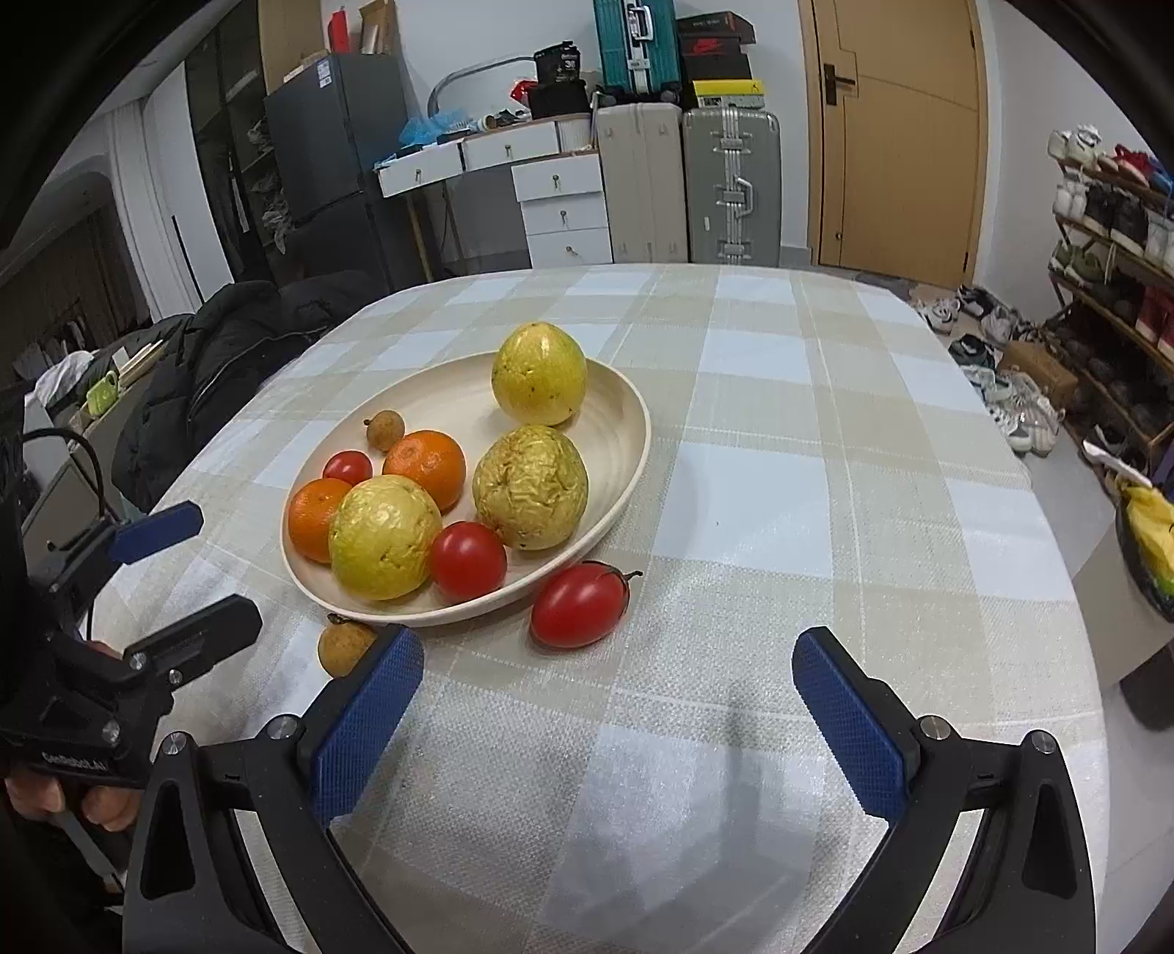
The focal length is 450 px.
the stray tomato physical width:
3.3 cm.
